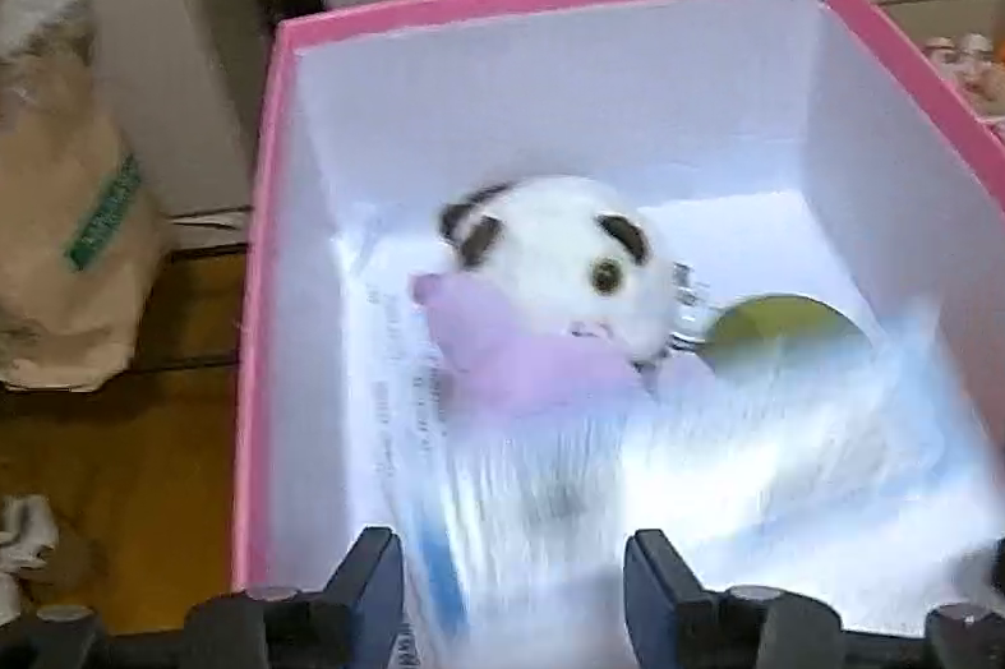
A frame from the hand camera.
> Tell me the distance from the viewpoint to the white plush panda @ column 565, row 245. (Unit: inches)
11 in.
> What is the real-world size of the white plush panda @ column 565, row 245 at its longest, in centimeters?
8 cm.
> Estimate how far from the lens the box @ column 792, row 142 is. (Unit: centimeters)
38 cm.
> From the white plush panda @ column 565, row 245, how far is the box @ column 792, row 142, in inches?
6 in.
